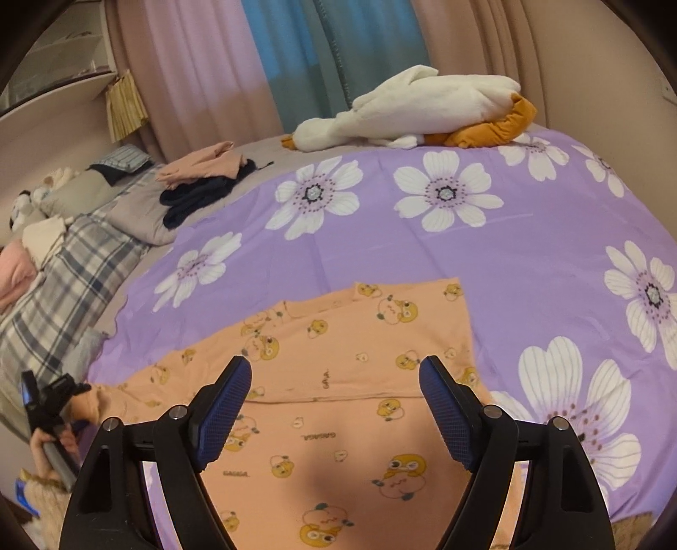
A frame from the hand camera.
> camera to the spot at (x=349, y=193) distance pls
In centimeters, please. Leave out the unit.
54.0
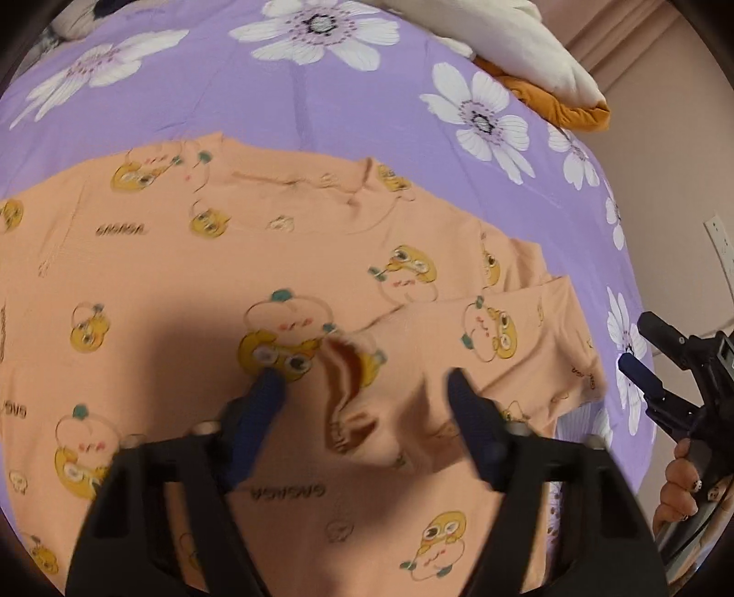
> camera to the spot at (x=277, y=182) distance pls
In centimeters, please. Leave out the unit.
14.9
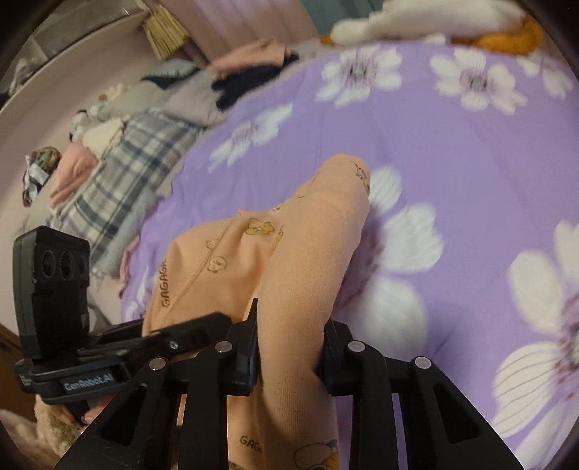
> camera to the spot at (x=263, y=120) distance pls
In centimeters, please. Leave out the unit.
52.8
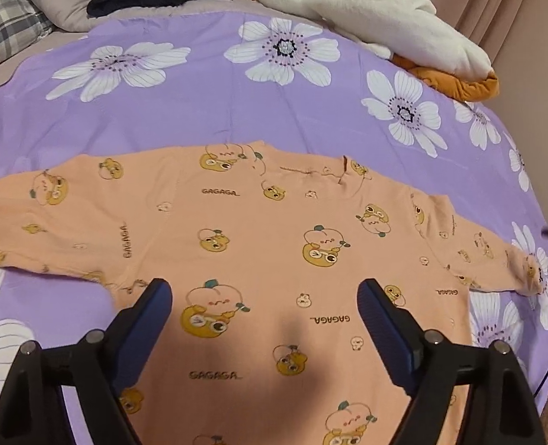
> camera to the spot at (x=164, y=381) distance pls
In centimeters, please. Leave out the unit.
13.8
